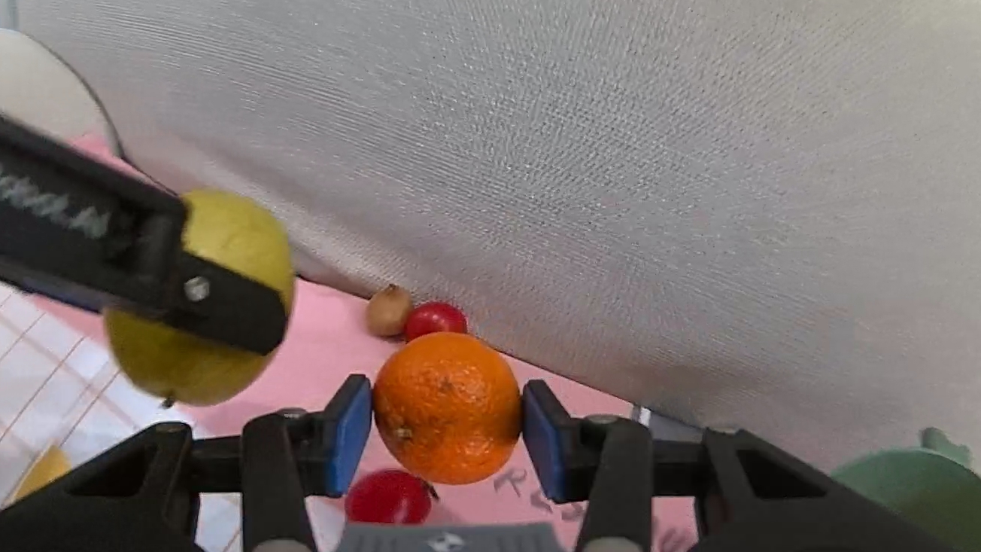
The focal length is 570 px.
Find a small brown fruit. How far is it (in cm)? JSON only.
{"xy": [387, 309], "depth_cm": 30.7}
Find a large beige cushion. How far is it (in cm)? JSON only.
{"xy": [569, 89], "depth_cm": 24.2}
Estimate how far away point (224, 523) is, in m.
0.22
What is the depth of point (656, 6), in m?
0.22
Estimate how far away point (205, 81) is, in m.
0.32
